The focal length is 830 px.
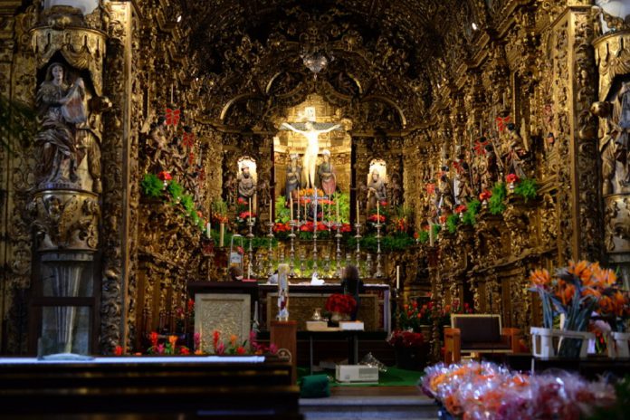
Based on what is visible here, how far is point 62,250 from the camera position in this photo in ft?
36.2

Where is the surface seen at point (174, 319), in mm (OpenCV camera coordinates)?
(-2901, 2267, 17078)

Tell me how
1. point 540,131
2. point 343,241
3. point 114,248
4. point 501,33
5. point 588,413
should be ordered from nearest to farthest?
1. point 588,413
2. point 114,248
3. point 540,131
4. point 501,33
5. point 343,241

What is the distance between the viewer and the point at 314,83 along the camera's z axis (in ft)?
79.0

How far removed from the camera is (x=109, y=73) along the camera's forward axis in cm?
1216

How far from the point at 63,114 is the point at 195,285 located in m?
3.26

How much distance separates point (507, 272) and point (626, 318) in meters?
8.10

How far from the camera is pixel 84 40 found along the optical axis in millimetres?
11477

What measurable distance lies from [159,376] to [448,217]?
15.1m

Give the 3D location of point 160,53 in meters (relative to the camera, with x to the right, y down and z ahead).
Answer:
(-3.14, -3.18, 16.86)

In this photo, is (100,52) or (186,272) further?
(186,272)

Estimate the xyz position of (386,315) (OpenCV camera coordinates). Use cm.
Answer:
(134, 199, 1566)

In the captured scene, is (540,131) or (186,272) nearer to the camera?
(540,131)

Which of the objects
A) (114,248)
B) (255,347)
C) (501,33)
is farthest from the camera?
(501,33)

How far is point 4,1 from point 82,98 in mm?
2424

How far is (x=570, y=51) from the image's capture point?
40.6ft

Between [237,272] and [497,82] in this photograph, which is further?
[497,82]

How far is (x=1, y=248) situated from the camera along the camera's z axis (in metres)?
11.8

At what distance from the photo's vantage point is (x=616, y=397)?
4.36 meters

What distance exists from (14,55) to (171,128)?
463 cm

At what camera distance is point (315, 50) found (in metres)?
23.4

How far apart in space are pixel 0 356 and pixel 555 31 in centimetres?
1002

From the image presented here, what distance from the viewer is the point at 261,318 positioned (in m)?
15.7
